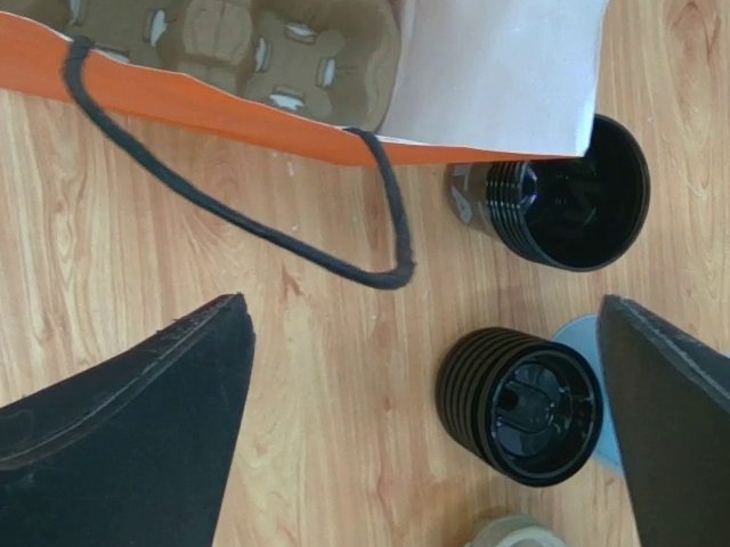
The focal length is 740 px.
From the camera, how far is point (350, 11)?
0.452m

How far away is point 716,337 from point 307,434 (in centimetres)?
35.9

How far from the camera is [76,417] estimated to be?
3.53 inches

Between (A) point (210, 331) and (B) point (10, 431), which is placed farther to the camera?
(A) point (210, 331)

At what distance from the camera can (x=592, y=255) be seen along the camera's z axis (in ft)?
1.377

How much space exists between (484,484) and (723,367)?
1.580 feet

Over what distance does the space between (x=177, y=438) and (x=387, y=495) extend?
44.4 centimetres

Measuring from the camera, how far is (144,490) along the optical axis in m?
0.099

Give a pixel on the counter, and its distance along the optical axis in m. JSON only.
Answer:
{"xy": [301, 437], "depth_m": 0.506}

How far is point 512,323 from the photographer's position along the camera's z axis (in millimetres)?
545

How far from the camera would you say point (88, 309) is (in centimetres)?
45.2

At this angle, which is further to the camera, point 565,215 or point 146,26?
point 565,215

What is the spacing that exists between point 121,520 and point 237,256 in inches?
15.28

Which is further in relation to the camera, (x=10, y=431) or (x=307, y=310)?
(x=307, y=310)

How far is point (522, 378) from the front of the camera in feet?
1.548

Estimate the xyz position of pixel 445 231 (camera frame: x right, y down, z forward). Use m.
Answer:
(0.058, -0.030, 0.517)

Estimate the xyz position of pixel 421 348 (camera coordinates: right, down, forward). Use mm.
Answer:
(41, 52, 524)

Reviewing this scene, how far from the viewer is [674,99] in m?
0.563
